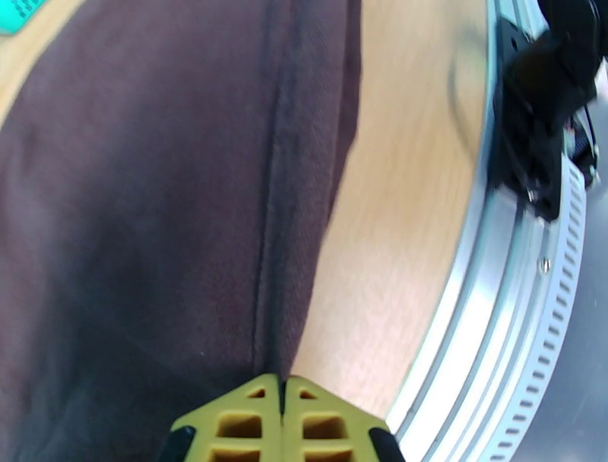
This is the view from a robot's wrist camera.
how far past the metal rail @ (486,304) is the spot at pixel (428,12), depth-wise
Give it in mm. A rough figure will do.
Around 34 millimetres.

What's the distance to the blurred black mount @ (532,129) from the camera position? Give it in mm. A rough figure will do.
Around 153 millimetres.

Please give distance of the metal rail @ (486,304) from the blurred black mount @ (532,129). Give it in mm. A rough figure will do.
Around 122 millimetres.

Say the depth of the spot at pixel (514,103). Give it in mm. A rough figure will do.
Around 158 millimetres.

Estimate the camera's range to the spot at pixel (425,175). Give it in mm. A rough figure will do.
Around 162 millimetres.

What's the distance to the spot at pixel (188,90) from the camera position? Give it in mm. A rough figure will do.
Around 157 millimetres.

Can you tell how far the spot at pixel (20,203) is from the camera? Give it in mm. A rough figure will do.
Around 143 millimetres.

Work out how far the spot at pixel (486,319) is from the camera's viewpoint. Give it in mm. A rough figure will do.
Around 149 millimetres.

